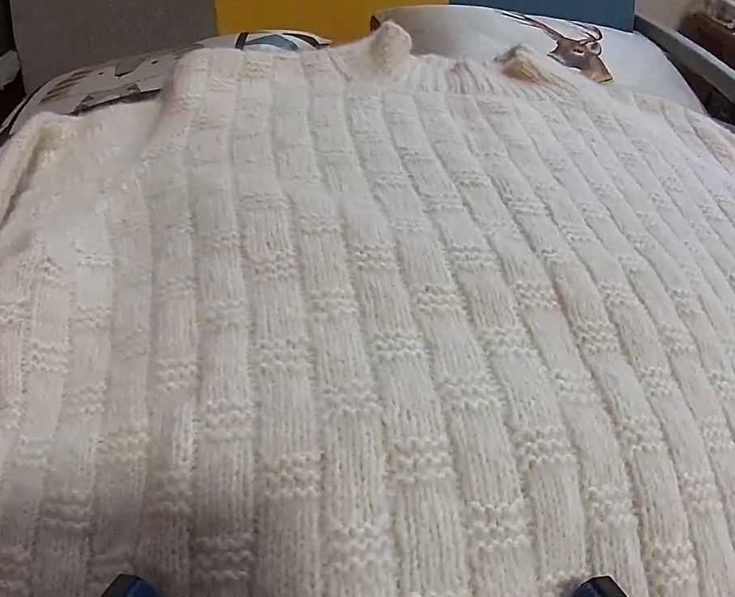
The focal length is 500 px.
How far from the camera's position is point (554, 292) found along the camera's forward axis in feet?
0.507

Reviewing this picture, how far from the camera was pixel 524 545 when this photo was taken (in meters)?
0.098

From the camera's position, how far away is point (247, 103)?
0.253 meters

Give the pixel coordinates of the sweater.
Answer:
(363, 388)

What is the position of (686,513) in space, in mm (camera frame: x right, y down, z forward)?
(85, 51, 104)

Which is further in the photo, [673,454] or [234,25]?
[234,25]

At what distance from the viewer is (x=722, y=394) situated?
0.445 ft

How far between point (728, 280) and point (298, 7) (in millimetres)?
814

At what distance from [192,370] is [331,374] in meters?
0.037

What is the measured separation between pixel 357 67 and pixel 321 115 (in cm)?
7.9

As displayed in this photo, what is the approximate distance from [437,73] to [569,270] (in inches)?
7.36

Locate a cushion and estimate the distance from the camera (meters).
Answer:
(103, 82), 0.610 meters

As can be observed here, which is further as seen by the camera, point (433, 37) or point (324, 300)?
point (433, 37)

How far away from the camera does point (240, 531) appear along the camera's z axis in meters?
0.100

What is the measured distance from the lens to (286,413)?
0.118 m

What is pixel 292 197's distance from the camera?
182 mm

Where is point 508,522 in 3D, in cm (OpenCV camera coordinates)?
(3.3, 4.9, 10.2)

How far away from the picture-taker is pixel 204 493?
0.344 ft

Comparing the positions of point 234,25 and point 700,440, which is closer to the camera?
point 700,440
